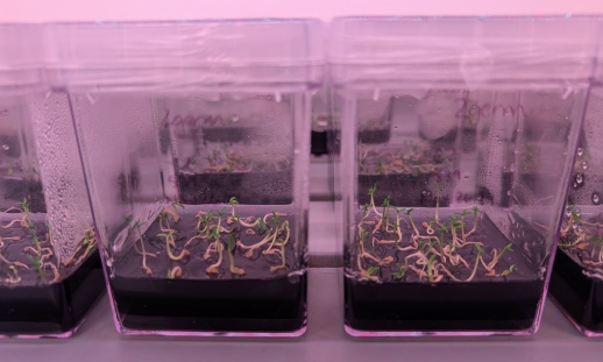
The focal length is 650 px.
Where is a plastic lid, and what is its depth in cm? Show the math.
Location: (184, 52)
Edge pixels: (47, 57), (321, 50)
Apparent size = sqrt((321 - 47)^2 + (57 - 50)^2) = 274 px
Physical size ≈ 7.8 cm
Depth = focal length * physical size / apparent size = 650 * 7.8 / 274 = 18.5 cm
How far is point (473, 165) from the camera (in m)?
0.23
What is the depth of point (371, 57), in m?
0.18
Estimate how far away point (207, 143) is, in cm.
23.5
